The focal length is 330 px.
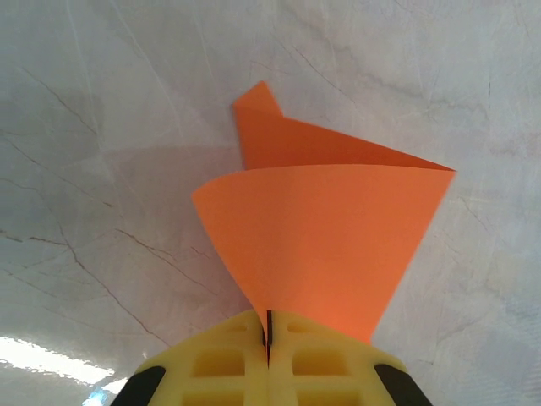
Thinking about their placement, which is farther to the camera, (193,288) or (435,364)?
(435,364)

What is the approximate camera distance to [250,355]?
6.7cm

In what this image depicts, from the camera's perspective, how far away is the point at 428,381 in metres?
0.254

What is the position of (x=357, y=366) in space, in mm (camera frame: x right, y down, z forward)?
(17, 31, 62)

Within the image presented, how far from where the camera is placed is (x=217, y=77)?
120 mm

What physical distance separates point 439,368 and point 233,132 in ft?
0.834

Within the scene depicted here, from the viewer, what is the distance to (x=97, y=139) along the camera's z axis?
10.3 cm

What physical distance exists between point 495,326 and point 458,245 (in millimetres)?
129

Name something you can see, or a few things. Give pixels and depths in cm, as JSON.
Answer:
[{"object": "table", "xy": [101, 169], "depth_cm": 10.6}, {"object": "paper", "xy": [322, 246], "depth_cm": 15.0}]

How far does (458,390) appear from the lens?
11.27 inches

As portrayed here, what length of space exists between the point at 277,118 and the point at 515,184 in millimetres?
241

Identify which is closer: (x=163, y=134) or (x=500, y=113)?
(x=163, y=134)

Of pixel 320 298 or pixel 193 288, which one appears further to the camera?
pixel 320 298

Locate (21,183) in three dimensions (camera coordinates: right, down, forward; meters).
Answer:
(-0.071, -0.006, 0.095)

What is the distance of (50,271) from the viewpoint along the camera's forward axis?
0.103 metres

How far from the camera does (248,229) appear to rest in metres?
0.130

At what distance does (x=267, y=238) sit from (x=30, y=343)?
8.7cm

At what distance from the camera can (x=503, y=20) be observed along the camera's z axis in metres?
0.213
